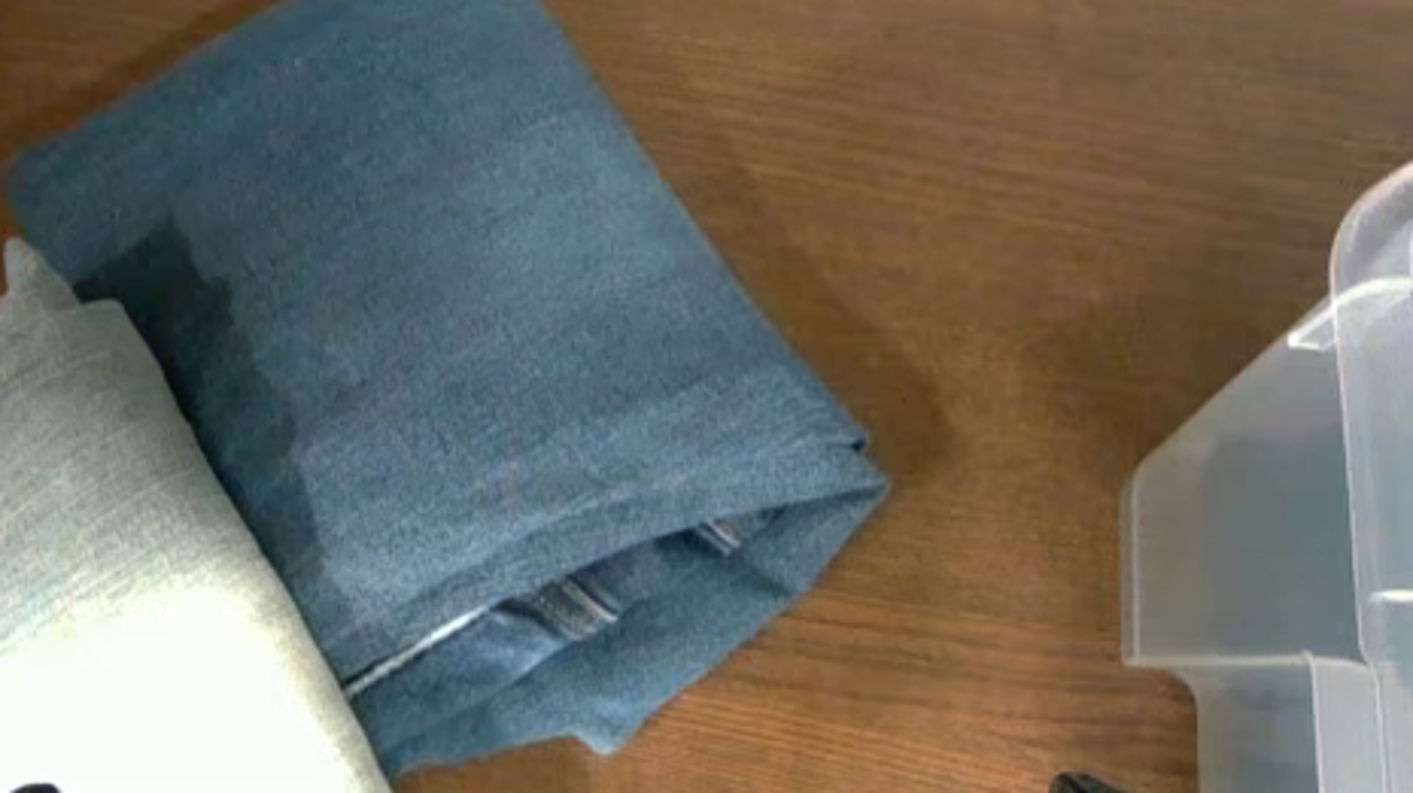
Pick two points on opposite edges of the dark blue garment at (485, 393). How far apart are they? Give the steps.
Real size: about 24.4 cm
Endpoints: (240, 30), (682, 685)
Apparent size = sqrt((682 - 240)^2 + (685 - 30)^2) = 790 px
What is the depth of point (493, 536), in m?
0.257
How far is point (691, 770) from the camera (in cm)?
29.4
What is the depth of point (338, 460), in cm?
26.9
